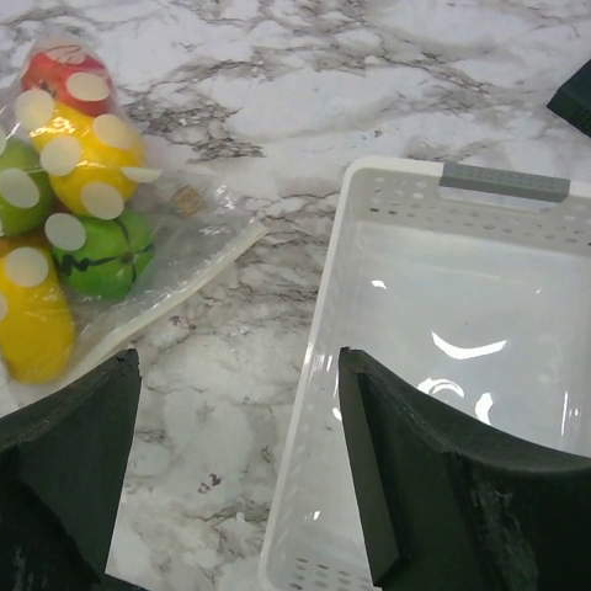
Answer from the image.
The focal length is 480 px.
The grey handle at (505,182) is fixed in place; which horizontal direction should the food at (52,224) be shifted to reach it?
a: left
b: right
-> b: right
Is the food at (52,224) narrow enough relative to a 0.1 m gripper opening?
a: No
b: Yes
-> b: Yes
